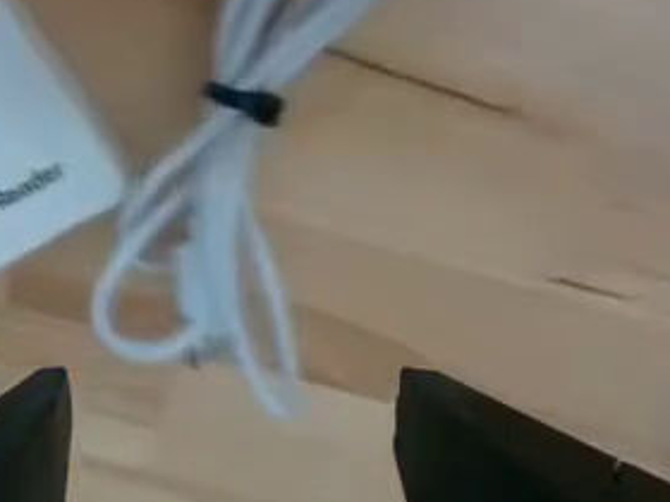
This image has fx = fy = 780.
(1) Depth reading at the surface at (120, 443) (cm)? Just the number.
Solution: 20.9
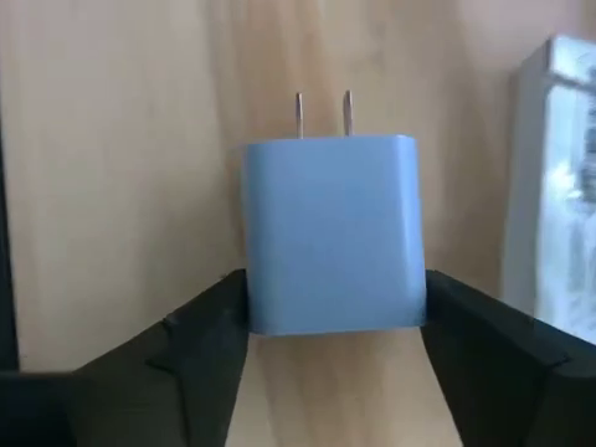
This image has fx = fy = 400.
(2) Depth reading at the surface at (237, 373) (cm)? Just the number.
Solution: 9.1
